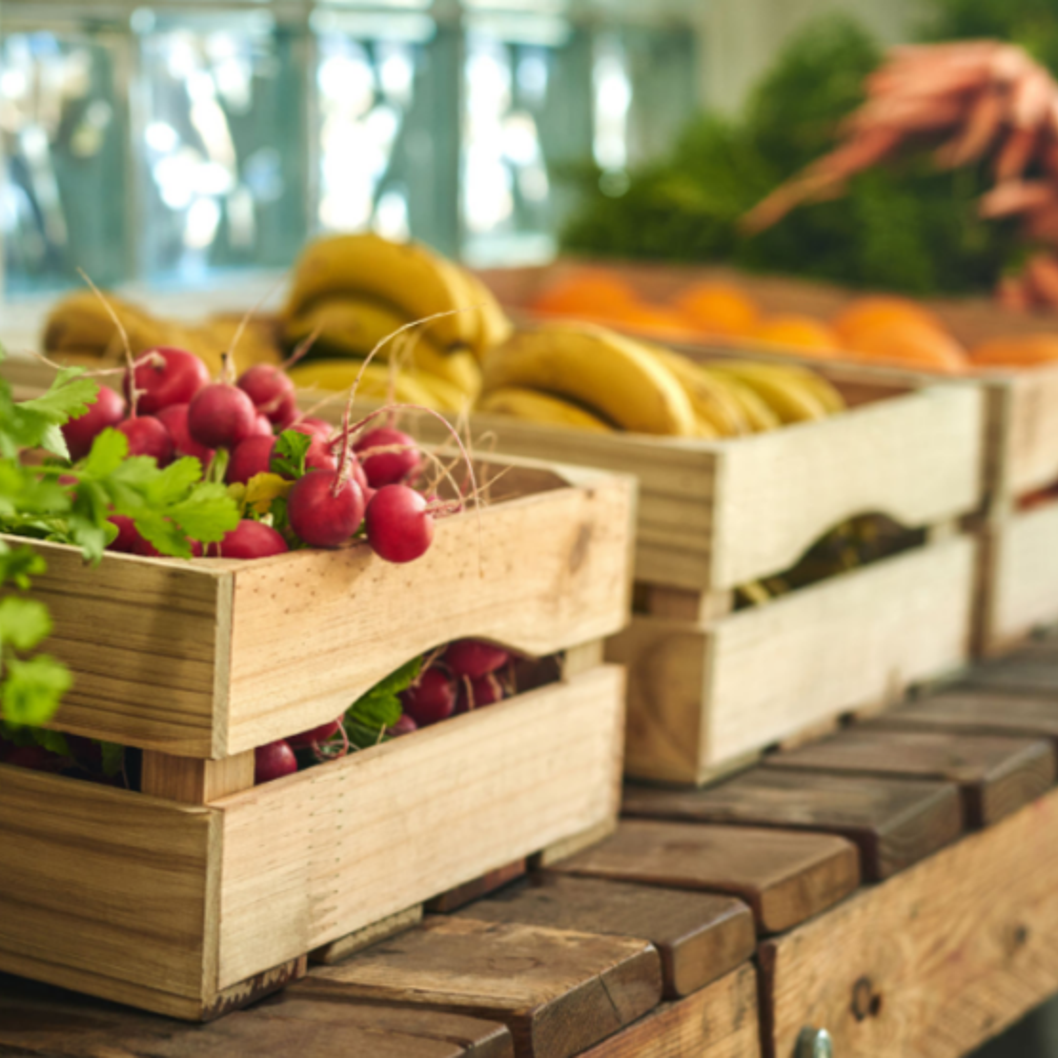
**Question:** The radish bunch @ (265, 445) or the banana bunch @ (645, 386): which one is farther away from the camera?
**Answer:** The banana bunch

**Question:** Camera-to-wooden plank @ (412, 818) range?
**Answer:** 111.1 cm

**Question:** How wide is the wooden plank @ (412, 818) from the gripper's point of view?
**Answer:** 6.6 cm

